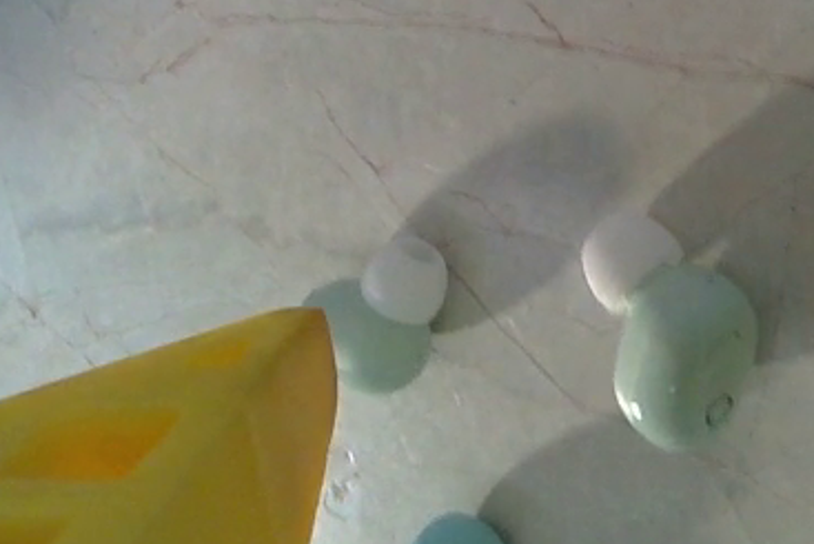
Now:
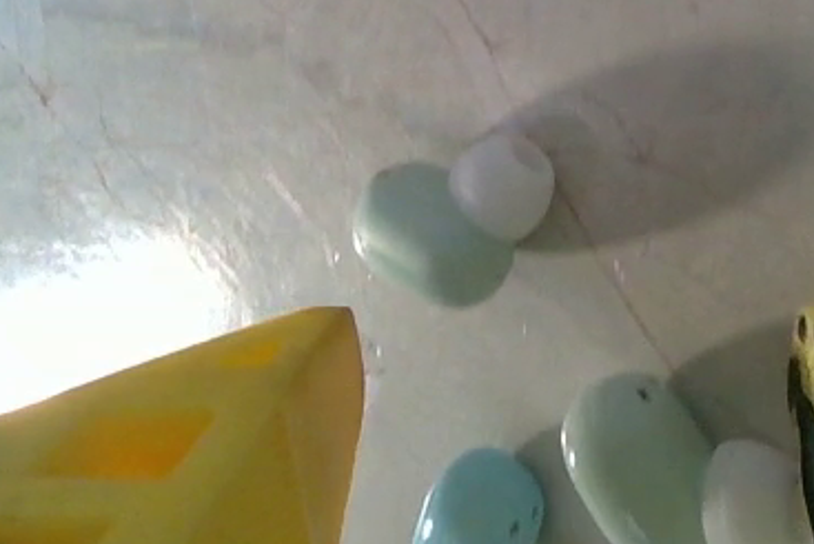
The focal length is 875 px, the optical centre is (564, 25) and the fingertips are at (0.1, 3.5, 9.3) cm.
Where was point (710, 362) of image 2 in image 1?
[598, 384]
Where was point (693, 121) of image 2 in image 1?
[536, 190]
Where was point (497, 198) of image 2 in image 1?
[401, 291]
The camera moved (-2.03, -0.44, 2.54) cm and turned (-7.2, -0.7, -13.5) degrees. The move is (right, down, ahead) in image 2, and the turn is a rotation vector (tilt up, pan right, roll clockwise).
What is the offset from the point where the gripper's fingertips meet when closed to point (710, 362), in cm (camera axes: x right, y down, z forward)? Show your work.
Same point in image 1: (598, 384)
Lens distortion: small
With the camera's turn undone = (598, 384) rotated by (7.2, 0.7, 13.5) degrees = (538, 261)
Parallax in x = 538 - 710 = -172 px
Pixels from centre = 538 - 564 = -26 px
Depth = (focal length * move right - pixels from centre * move ahead) / parallax = (875 * (-2.03) - (-26) * 2.54) / (-172) = (-1776.25 - (-66.04)) / (-172) = -1710.21 / (-172) = 9.9 cm
Right of the camera = (x - centre x) * depth / focal length = (710 - 564) * 9.9 / 875 = 1.7 cm
Down from the camera = (y - centre y) * depth / focal length = (362 - 25) * 9.9 / 875 = 3.8 cm
Offset = (right, down, depth) - fingertips = (1.7, 3.8, 9.9) - (0.1, 3.5, 9.3) = (1.6, 0.3, 0.6) cm
Between the fingers? yes
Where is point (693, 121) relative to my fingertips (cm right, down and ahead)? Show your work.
Same point in image 1: (536, 190)
Lens distortion: small
With the camera's turn undone = (536, 190) rotated by (7.2, 0.7, 13.5) degrees = (523, 70)
Parallax in x = 523 - 693 = -170 px
Pixels from centre = 523 - 564 = -41 px
Depth = (focal length * move right - pixels from centre * move ahead) / parallax = (875 * (-2.03) - (-41) * 2.54) / (-170) = (-1776.25 - (-104.14)) / (-170) = -1672.11 / (-170) = 9.8 cm
Right of the camera = (x - centre x) * depth / focal length = (693 - 564) * 9.8 / 875 = 1.4 cm
Down from the camera = (y - centre y) * depth / focal length = (121 - 25) * 9.8 / 875 = 1.1 cm
Offset = (right, down, depth) - fingertips = (1.4, 1.1, 9.8) - (0.1, 3.5, 9.3) = (1.3, -2.4, 0.5) cm
Between the fingers? no
